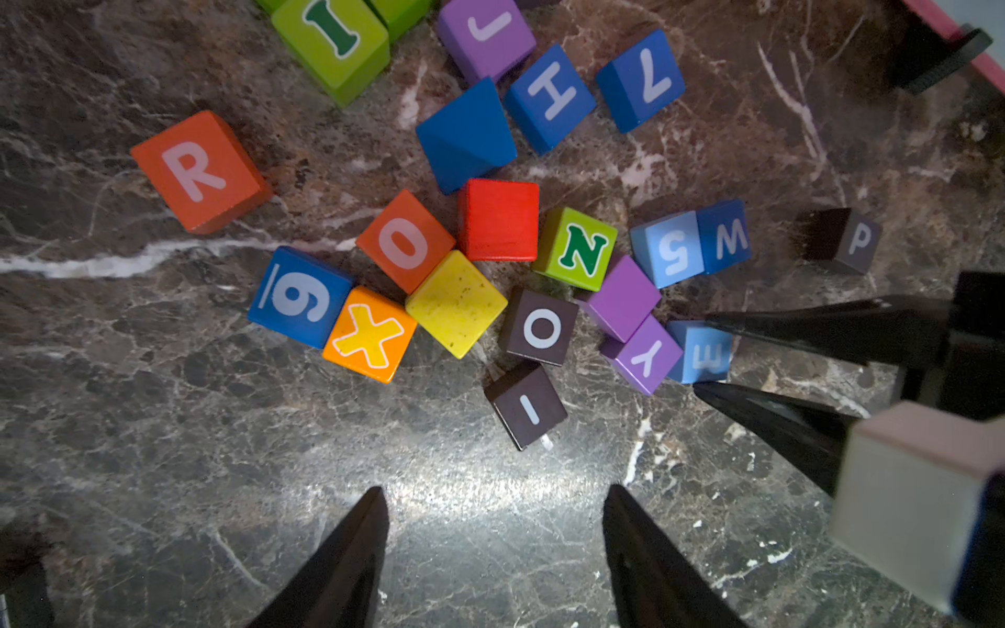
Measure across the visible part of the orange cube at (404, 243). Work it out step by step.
True span ≈ 2.9 cm
Endpoints: (381, 268), (432, 216)
Apparent span = √((432 − 381)² + (268 − 216)²) = 73 px
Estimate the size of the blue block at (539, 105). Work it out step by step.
True span ≈ 3.2 cm
Endpoints: (516, 122), (580, 78)
Apparent span = √((580 − 516)² + (122 − 78)²) = 78 px
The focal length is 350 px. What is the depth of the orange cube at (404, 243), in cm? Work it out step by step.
Distance from the camera = focal length × true span ÷ apparent span = 350 × 2.9 ÷ 73 = 13.9 cm
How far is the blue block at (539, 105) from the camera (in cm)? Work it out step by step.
Distance from the camera = focal length × true span ÷ apparent span = 350 × 3.2 ÷ 78 = 14.4 cm
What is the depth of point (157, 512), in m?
0.15
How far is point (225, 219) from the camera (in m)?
0.14
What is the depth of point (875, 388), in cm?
24.6
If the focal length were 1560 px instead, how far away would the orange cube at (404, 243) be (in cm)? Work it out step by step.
Distance from the camera = focal length × true span ÷ apparent span = 1560 × 2.9 ÷ 73 = 62.0 cm
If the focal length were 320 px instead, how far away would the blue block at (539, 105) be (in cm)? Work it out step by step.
Distance from the camera = focal length × true span ÷ apparent span = 320 × 3.2 ÷ 78 = 13.1 cm
